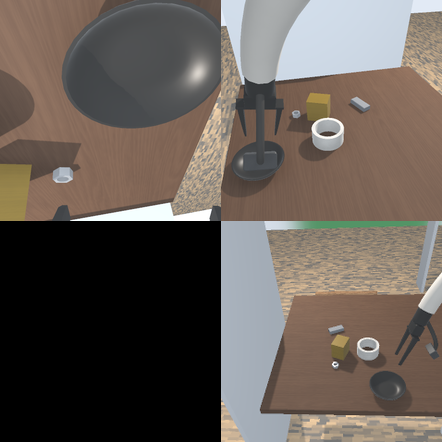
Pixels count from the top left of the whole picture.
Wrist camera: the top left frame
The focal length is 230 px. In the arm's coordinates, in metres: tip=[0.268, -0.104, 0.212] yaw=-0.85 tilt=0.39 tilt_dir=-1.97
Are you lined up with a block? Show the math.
Block: pixel (10, 191)
Where the gripper would land: (111, 36)
Error right in the image ≈ -0.149 m
Error up in the image ≈ -0.187 m
Image right, in the arm's axes = (cos(yaw), sin(yaw)) = (cos(-0.85), sin(-0.85)) = (0.660, -0.751)
Image up, in the arm's axes = (-sin(yaw), cos(yaw)) = (0.751, 0.660)
Move = error right × image right + error up × image up = -0.149 × (0.660, -0.751) + (-0.187) × (0.751, 0.660) = (-0.239, -0.012) m
Goal = tip + move = (0.268, -0.104) + (-0.239, -0.012) = (0.029, -0.116) m
Distance to move = √((-0.239)² + (-0.012)²) = 0.239 m
Lined up (within 0.02 m)? 0.239 ≥ 0.02, so no
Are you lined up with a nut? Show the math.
Nut: pixel (62, 173)
Where the gripper would land: (111, 36)
Error right in the image ≈ -0.094 m
Error up in the image ≈ -0.216 m
Image right, in the arm's axes = (cos(yaw), sin(yaw)) = (cos(-0.85), sin(-0.85)) = (0.660, -0.751)
Image up, in the arm's axes = (-sin(yaw), cos(yaw)) = (0.751, 0.660)
Move = error right × image right + error up × image up = -0.094 × (0.660, -0.751) + (-0.216) × (0.751, 0.660) = (-0.224, -0.072) m
Goal = tip + move = (0.268, -0.104) + (-0.224, -0.072) = (0.044, -0.176) m
Distance to move = √((-0.224)² + (-0.072)²) = 0.235 m
Lined up (within 0.02 m)? 0.235 ≥ 0.02, so no
